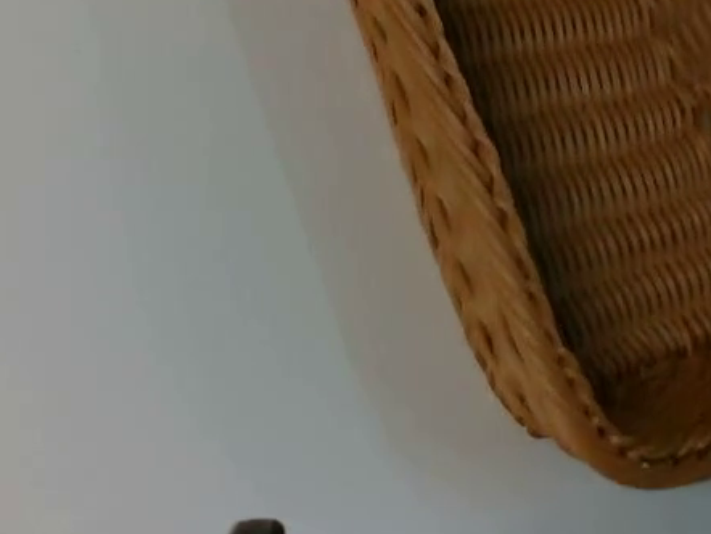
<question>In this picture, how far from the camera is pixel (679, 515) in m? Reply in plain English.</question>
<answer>It's about 0.378 meters away.</answer>
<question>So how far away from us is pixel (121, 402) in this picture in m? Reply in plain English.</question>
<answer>About 0.306 meters.</answer>
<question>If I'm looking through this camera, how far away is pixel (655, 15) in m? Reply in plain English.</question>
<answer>0.440 meters or so.</answer>
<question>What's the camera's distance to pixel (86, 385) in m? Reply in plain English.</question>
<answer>I'd estimate 0.303 meters.</answer>
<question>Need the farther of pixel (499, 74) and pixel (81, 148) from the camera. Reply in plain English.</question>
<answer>I think pixel (499, 74).</answer>
